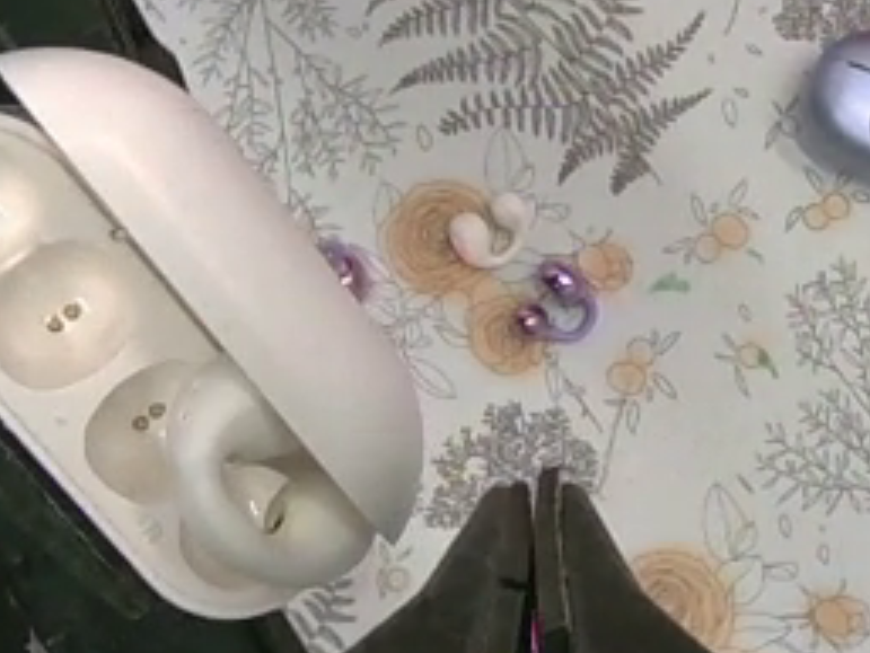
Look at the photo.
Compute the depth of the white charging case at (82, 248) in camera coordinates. 5.7 in
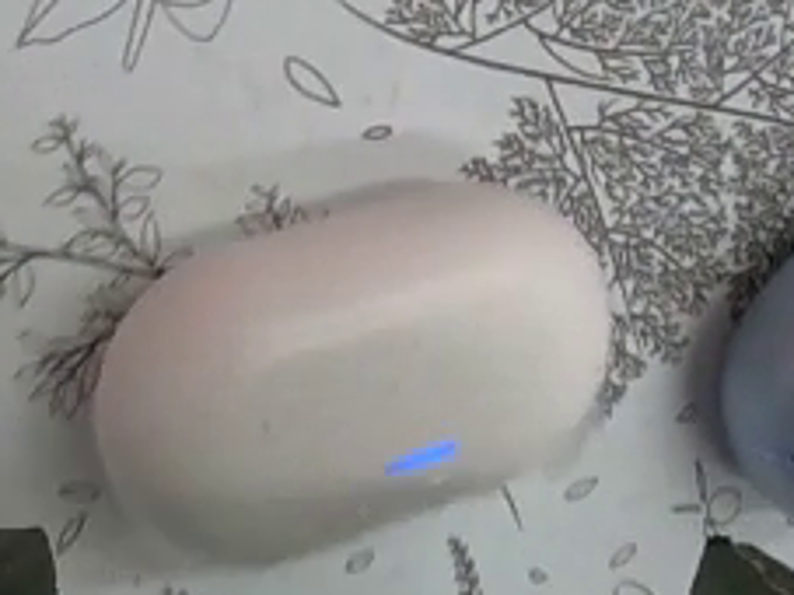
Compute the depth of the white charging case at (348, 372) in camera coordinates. 6.2 in
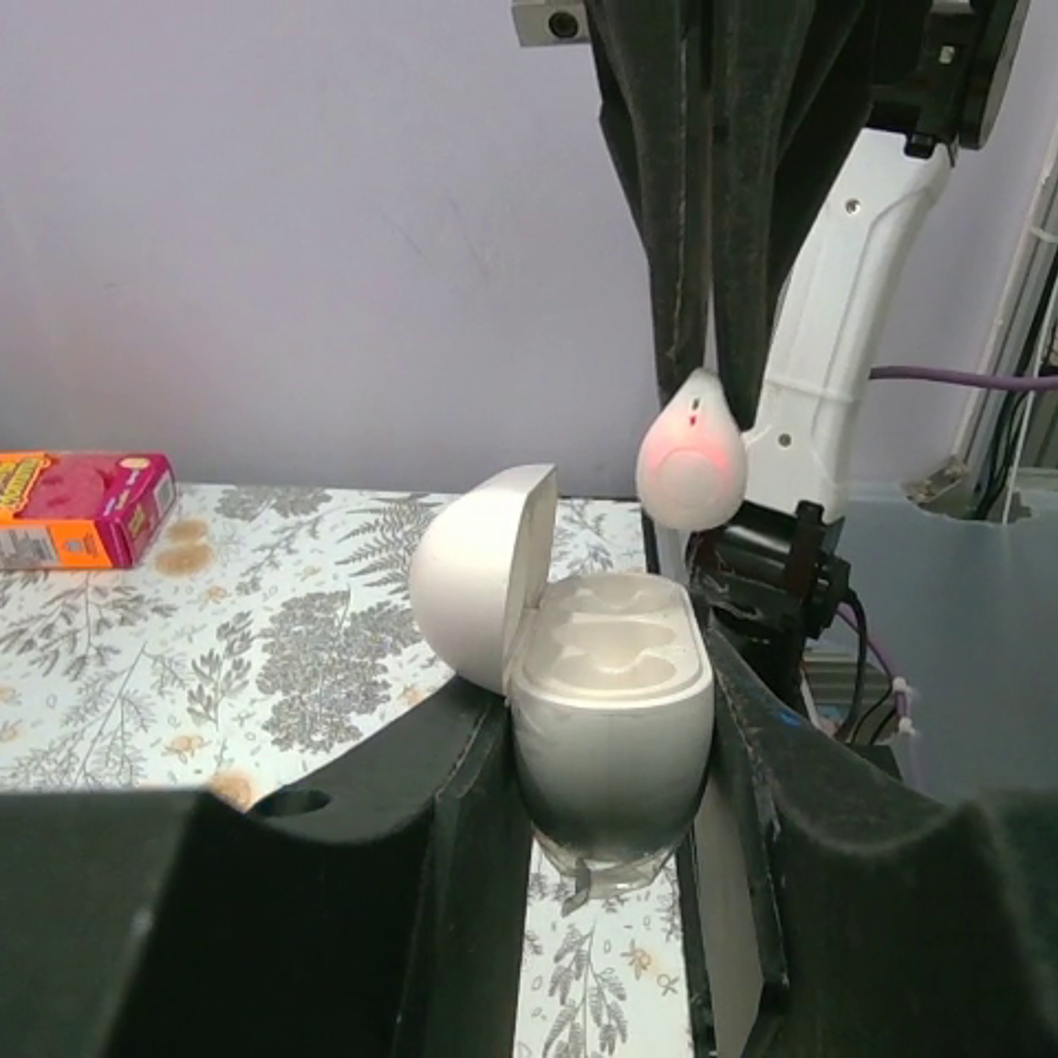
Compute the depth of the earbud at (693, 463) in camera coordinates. 4.8 in
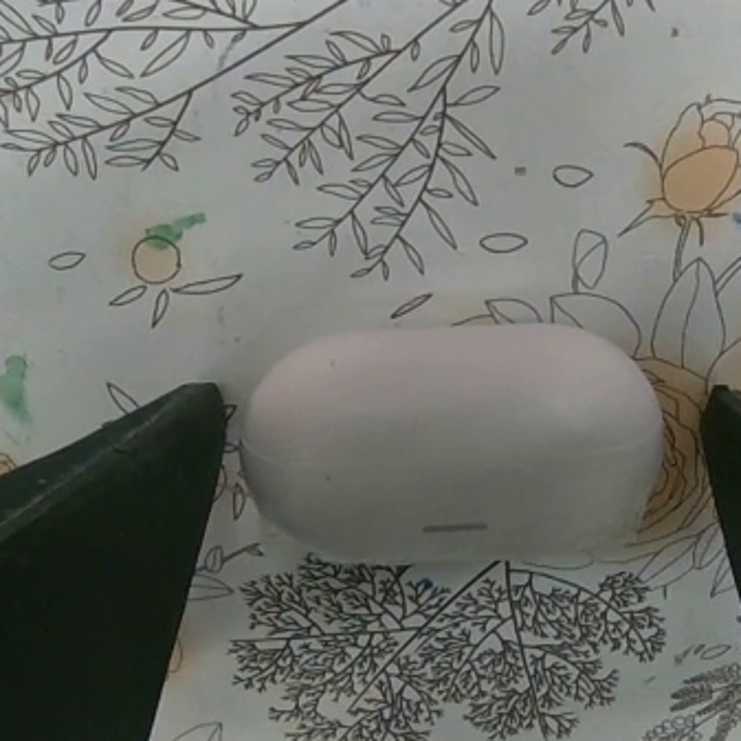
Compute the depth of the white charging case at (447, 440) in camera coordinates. 5.1 in
